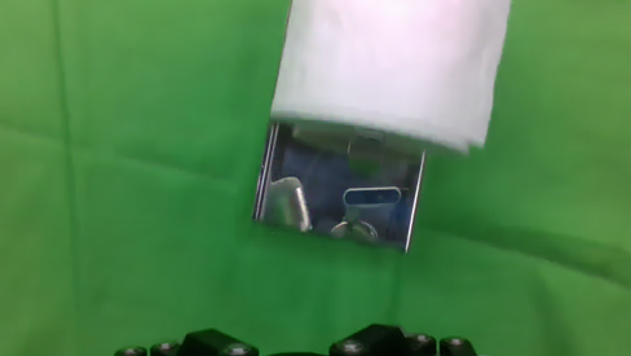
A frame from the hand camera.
viewer distance to the holder plate at (339,197): 14.1 inches
the roll at (397,35) depth estimate: 10.1 inches
distance from the roll at (397,35) to the holder plate at (339,197): 5.0 inches
the spot at (268,157) z distance from camera: 14.1 inches
the spot at (351,293) depth value: 14.3 inches
camera-to-spot at (137,289) distance: 14.2 inches
